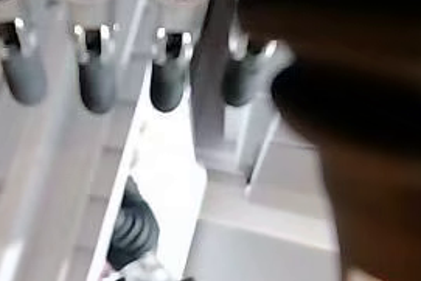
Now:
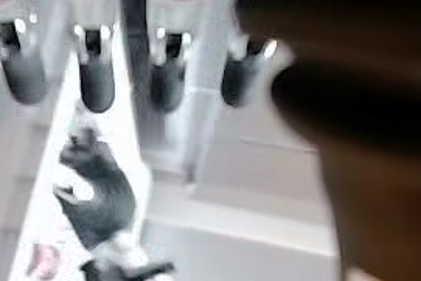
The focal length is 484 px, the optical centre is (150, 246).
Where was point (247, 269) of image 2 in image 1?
[303, 269]
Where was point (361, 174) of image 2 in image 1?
on the gripper
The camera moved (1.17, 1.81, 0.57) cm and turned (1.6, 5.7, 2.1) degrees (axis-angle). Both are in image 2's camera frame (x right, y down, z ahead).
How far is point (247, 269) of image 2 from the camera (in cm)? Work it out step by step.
Same point in image 1: (303, 269)
Lens distortion: small
Without the rotation = (303, 269) rotated by (-1.6, -5.7, -2.1) degrees = (253, 277)
Disparity in y = 277 − 269 = 8 px, too small to triangulate
Depth ≈ 99.7 cm
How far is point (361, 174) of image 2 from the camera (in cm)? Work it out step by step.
Same point in image 1: it moves with the camera, so can't triangulate
Depth ≈ 6.8 cm
